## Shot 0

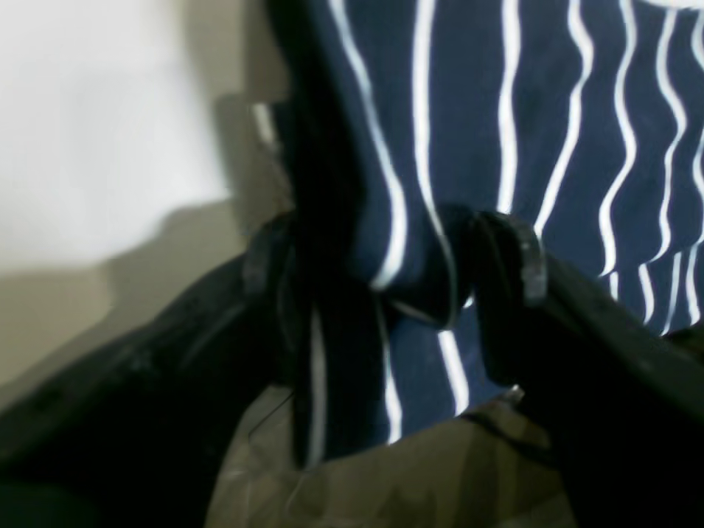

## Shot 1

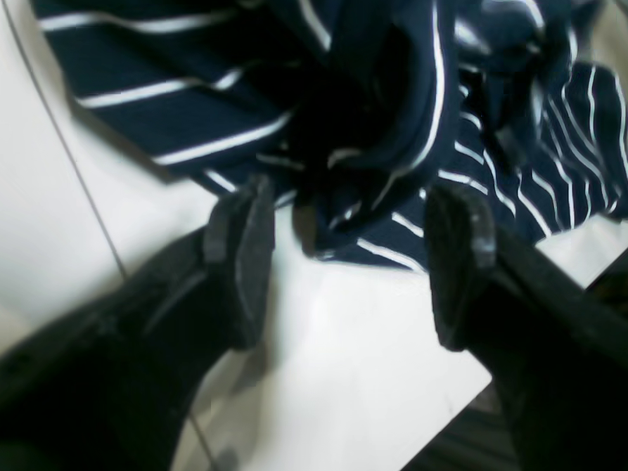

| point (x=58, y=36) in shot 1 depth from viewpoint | 14.9 cm. |
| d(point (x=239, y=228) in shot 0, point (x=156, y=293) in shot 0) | 2.7 cm. |
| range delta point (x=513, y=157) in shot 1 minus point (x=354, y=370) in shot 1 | 5.2 cm. |
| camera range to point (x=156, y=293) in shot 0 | 10.9 cm. |
